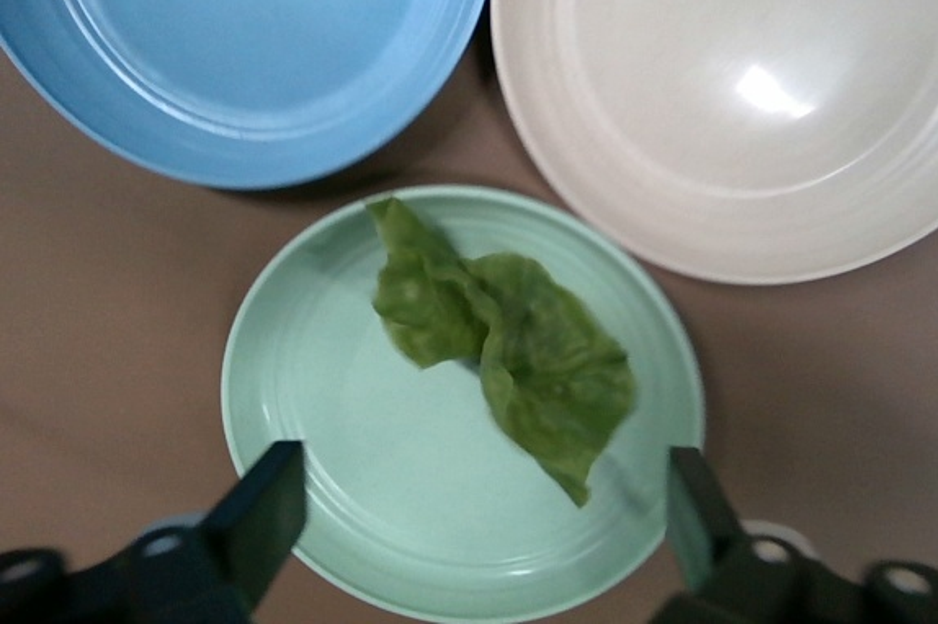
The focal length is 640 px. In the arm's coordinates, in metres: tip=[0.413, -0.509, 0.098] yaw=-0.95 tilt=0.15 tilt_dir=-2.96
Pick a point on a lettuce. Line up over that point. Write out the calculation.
Lettuce: at (558, 383)
Going straight down, the gripper lands at: (512, 364)
Gap right in the image ≈ 0.016 m
Gap up in the image ≈ -0.008 m
Image right, in the arm's axes = (cos(yaw), sin(yaw)) = (cos(-0.95), sin(-0.95)) = (0.582, -0.813)
Image up, in the arm's axes = (-sin(yaw), cos(yaw)) = (0.813, 0.582)
Move = gap right × image right + gap up × image up = 0.016 × (0.582, -0.813) + (-0.008) × (0.813, 0.582) = (0.003, -0.018) m
Target = tip + move = (0.413, -0.509) + (0.003, -0.018) = (0.416, -0.527) m
Length of the move = √(0.003² + (-0.018)²) = 0.018 m
Lined up to begin with (within 0.02 m)? 0.018 < 0.02, so yes
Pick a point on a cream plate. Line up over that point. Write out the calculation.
Cream plate: at (772, 48)
Going straight down, the gripper lands at: (512, 364)
Gap right in the image ≈ 0.090 m
Gap up in the image ≈ 0.112 m
Image right, in the arm's axes = (cos(yaw), sin(yaw)) = (cos(-0.95), sin(-0.95)) = (0.582, -0.813)
Image up, in the arm's axes = (-sin(yaw), cos(yaw)) = (0.813, 0.582)
Move = gap right × image right + gap up × image up = 0.090 × (0.582, -0.813) + 0.112 × (0.813, 0.582) = (0.143, -0.008) m
Target = tip + move = (0.413, -0.509) + (0.143, -0.008) = (0.556, -0.517) m
Length of the move = √(0.143² + (-0.008)²) = 0.143 m
Lined up to begin with (within 0.02 m)? 0.143 ≥ 0.02, so no
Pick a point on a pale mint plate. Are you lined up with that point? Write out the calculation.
Pale mint plate: at (437, 521)
Going straight down, the gripper lands at: (512, 364)
Gap right in the image ≈ -0.036 m
Gap up in the image ≈ -0.083 m
Image right, in the arm's axes = (cos(yaw), sin(yaw)) = (cos(-0.95), sin(-0.95)) = (0.582, -0.813)
Image up, in the arm's axes = (-sin(yaw), cos(yaw)) = (0.813, 0.582)
Move = gap right × image right + gap up × image up = -0.036 × (0.582, -0.813) + (-0.083) × (0.813, 0.582) = (-0.088, -0.019) m
Target = tip + move = (0.413, -0.509) + (-0.088, -0.019) = (0.325, -0.528) m
Length of the move = √((-0.088)² + (-0.019)²) = 0.090 m
Lined up (within 0.02 m)? 0.090 ≥ 0.02, so no
